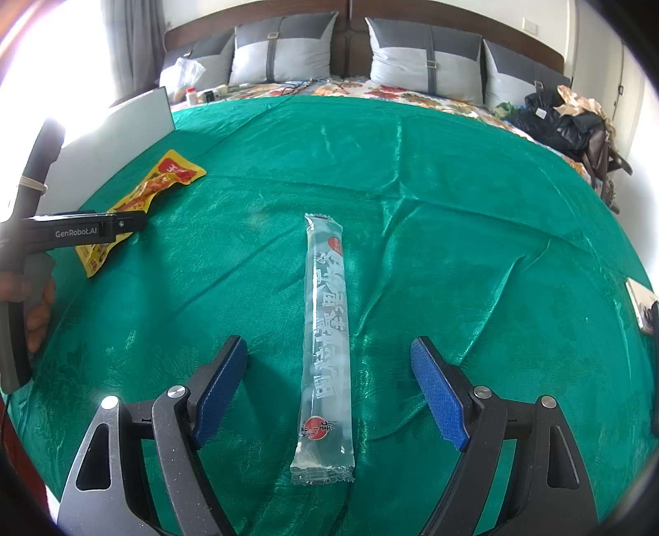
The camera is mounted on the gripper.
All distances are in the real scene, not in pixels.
| est. distance pixel (x=302, y=104) to pixel (x=187, y=376) | 18.4 in |
| est. distance pixel (x=169, y=384) to pixel (x=359, y=390) | 3.8 in |
| est. distance pixel (x=164, y=281) to pixel (x=284, y=417) | 4.6 in |
| pixel (x=187, y=376) depth estimate | 4.3 in |
| pixel (x=284, y=417) depth (from camera) | 3.9 in |
| nearer the camera, pixel (x=306, y=419) or pixel (x=164, y=281) | pixel (x=306, y=419) |
| camera range to pixel (x=169, y=384) | 4.1 in |
